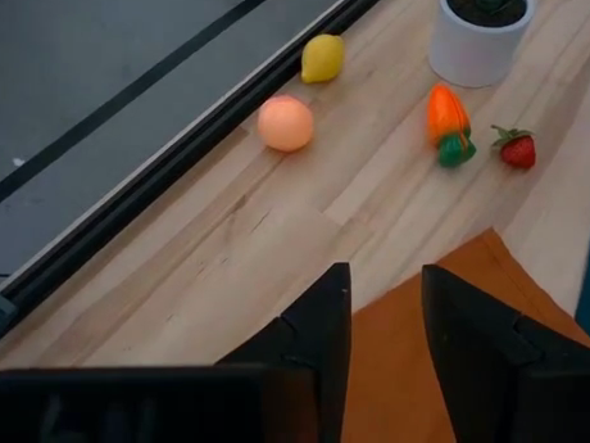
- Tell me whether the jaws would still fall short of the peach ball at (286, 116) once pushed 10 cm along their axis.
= Yes.
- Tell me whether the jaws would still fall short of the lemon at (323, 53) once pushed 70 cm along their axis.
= No.
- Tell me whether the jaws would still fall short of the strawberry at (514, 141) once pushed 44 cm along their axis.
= No.
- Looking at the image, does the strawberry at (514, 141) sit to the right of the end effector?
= Yes.
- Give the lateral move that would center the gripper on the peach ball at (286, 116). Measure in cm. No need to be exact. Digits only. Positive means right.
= -7
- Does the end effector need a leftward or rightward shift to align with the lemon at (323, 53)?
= left
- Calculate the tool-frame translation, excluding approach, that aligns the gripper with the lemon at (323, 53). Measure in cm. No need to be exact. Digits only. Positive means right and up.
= -4, 7
